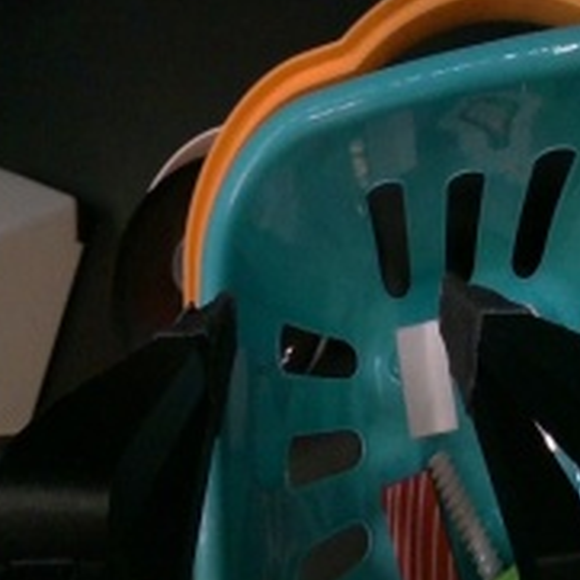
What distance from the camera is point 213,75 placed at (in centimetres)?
31.4

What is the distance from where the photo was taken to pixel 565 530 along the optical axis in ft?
0.339

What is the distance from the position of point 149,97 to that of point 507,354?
0.944ft

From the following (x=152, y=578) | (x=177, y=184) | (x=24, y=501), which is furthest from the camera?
(x=177, y=184)

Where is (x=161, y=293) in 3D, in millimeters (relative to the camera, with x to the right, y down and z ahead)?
(-70, 1, 280)

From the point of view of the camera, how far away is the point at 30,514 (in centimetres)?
7.2

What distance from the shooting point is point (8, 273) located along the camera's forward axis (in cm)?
30.1

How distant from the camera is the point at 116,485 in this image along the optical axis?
7.4 centimetres

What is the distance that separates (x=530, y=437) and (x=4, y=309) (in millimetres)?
295

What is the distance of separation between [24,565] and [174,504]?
4.1cm

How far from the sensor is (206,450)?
0.121 metres

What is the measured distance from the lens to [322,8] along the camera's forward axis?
290 millimetres

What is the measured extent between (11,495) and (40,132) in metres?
0.336

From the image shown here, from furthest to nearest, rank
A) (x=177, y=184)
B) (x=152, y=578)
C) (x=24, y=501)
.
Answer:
(x=177, y=184) → (x=152, y=578) → (x=24, y=501)

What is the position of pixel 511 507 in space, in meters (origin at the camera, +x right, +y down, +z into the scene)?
(0.048, 0.035, 0.108)

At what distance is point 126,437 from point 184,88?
0.271 meters

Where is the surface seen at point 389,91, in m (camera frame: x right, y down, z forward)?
(0.029, -0.043, 0.143)

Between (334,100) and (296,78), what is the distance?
0.016 meters

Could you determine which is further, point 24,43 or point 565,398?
point 24,43

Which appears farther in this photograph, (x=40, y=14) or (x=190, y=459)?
(x=40, y=14)

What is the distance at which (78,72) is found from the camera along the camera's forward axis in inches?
13.97

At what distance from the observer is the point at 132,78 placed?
0.339m

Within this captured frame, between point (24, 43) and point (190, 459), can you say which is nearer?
point (190, 459)
